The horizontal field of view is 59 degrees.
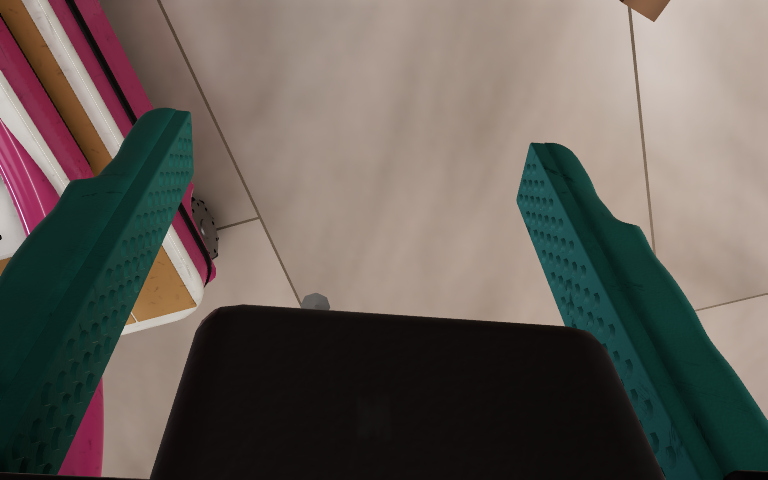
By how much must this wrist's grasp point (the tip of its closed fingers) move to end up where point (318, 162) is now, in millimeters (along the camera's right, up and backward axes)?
(-94, 97, -865)

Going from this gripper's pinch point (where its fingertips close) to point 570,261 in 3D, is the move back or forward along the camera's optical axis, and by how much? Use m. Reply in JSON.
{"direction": "back", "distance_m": 0.035}

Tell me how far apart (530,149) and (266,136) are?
0.878m

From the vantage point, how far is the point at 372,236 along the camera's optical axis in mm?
1107

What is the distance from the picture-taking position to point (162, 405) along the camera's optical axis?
1.302 m

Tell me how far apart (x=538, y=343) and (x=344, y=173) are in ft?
3.288

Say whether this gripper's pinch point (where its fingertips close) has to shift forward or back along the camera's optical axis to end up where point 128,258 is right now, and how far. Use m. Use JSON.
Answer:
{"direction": "back", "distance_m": 0.049}

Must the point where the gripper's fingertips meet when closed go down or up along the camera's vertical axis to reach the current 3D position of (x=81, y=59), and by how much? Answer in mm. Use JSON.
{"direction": "up", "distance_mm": 184}

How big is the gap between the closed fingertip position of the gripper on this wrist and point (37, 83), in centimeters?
70.4

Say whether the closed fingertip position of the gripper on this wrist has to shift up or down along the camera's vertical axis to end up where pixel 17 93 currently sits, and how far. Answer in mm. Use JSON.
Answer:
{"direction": "up", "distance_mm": 132}

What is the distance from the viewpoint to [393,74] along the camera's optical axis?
0.961 m

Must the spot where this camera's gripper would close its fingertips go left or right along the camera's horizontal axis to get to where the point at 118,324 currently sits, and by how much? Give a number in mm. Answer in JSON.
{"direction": "left", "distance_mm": 38}

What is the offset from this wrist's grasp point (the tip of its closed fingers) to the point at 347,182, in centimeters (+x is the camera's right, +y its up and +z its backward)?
(-5.1, 6.9, -88.5)

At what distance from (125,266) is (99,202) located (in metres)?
0.013

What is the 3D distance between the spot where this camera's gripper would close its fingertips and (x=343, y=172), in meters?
0.881

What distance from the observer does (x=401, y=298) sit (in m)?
1.176

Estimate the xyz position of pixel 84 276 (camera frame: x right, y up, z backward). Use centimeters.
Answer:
(-4.5, -0.6, -10.3)

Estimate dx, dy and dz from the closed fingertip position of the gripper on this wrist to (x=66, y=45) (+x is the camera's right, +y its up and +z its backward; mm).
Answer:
(-343, 193, -578)

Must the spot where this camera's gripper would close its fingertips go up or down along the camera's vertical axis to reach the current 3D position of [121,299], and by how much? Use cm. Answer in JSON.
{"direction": "down", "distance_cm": 3.0}

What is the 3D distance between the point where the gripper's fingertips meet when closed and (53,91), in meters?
0.719
